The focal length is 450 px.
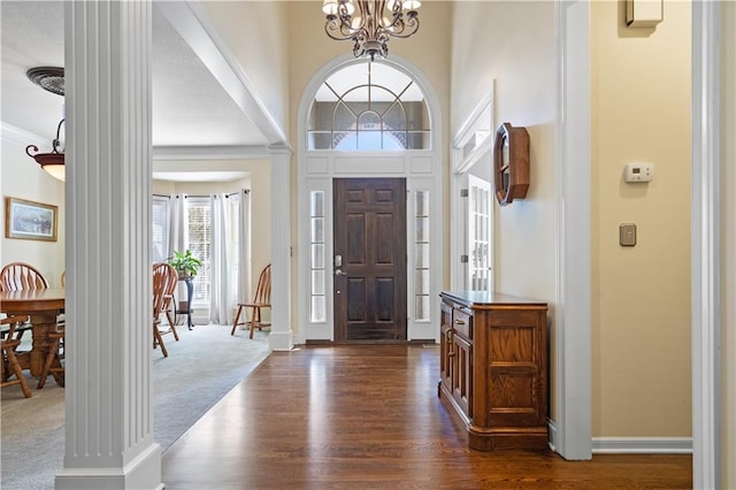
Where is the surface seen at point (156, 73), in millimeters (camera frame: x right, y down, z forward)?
(-1762, -1436, 3779)

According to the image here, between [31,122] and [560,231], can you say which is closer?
[560,231]

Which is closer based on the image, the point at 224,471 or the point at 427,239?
the point at 224,471

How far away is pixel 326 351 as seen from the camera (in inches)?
203

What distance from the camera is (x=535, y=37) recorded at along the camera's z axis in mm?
2705

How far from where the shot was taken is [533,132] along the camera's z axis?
2.74 metres

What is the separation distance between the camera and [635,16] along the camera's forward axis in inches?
92.6

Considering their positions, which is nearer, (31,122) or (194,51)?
(194,51)

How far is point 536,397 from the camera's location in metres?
2.45

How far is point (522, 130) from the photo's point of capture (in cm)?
281

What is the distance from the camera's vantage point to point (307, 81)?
219 inches

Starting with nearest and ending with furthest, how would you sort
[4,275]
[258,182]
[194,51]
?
[194,51], [4,275], [258,182]

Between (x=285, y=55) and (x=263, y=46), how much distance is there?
1.20 metres

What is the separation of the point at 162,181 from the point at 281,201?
11.6 feet

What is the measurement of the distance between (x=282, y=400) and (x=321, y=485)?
134 cm

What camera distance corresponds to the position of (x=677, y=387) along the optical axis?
94.7 inches

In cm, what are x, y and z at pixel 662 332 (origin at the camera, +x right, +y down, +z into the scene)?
(156, 47, 239)

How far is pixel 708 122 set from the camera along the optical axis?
1.41 m

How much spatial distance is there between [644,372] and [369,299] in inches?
142

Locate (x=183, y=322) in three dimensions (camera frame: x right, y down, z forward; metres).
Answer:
(-3.10, 1.30, 7.60)

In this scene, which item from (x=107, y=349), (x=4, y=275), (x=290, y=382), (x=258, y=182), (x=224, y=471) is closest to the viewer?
(x=107, y=349)

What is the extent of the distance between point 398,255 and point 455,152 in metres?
1.44

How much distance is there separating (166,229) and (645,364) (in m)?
7.32
